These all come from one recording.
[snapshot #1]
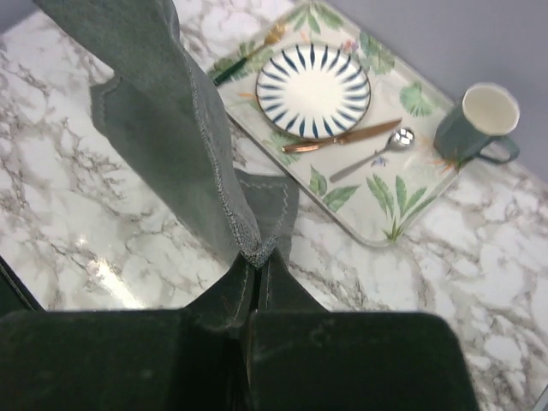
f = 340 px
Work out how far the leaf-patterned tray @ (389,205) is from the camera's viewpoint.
549 mm
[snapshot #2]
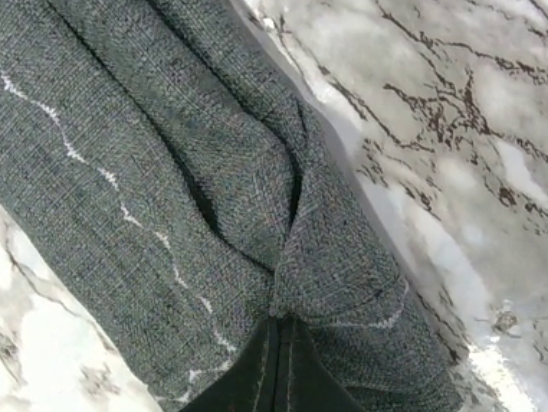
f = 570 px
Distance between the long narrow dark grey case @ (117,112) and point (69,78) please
16 mm
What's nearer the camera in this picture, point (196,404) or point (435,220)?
point (196,404)
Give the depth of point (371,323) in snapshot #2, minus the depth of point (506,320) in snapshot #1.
-362 mm
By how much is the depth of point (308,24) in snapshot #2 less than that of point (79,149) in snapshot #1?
442 mm
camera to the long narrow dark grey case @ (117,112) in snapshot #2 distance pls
153 mm
